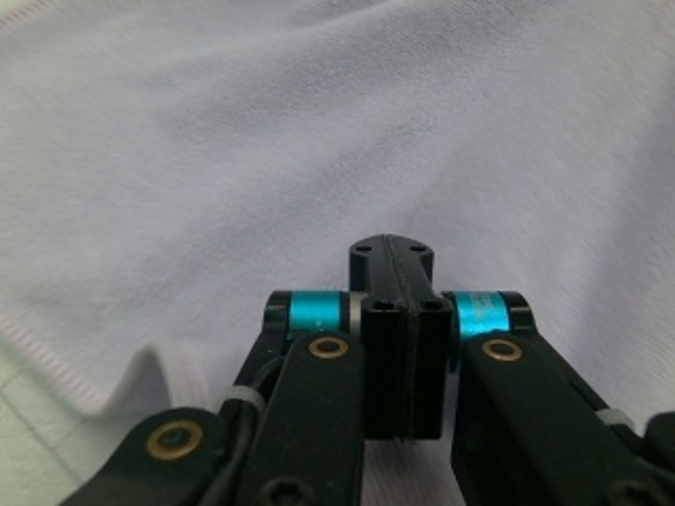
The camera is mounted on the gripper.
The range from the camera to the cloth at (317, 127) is 7 inches.
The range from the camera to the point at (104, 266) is 6 inches.
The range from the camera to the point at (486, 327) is 3 inches.
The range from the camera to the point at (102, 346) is 5 inches.
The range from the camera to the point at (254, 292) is 6 inches.
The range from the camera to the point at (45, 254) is 6 inches.
